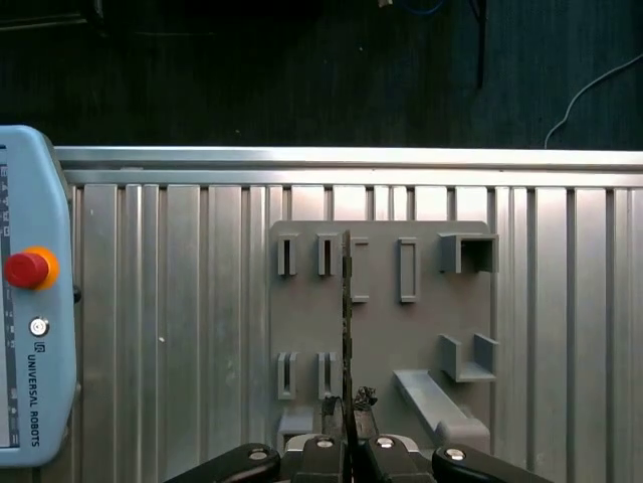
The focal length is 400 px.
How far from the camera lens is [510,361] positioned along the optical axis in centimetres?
38.4

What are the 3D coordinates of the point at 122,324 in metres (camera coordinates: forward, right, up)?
(0.376, -0.188, -0.074)

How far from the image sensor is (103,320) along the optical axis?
1.230ft

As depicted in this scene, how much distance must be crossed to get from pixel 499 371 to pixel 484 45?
1112 mm

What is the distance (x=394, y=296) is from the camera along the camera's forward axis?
375 mm

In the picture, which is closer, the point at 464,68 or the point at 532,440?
the point at 532,440

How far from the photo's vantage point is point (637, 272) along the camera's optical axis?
0.388 metres

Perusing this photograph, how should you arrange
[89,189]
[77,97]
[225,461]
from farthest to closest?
[77,97], [89,189], [225,461]

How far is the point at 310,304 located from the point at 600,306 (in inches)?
11.17

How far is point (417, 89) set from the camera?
1207 millimetres

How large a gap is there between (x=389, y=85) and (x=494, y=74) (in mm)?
334

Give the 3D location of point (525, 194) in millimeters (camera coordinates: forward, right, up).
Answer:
(386, 201, 51)

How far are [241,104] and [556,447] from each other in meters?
1.118

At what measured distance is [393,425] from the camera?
376mm

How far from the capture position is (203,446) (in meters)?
0.377

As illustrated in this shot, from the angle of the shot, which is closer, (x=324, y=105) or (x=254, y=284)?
(x=254, y=284)

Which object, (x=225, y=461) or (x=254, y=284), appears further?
(x=254, y=284)

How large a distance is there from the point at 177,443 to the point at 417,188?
335 millimetres

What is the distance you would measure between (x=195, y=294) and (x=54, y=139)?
111.8 cm

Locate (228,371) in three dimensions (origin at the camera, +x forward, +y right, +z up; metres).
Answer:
(0.377, -0.087, -0.118)

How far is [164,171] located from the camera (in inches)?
14.84

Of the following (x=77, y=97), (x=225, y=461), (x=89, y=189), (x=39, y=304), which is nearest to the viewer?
(x=225, y=461)

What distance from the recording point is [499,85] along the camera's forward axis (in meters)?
1.221
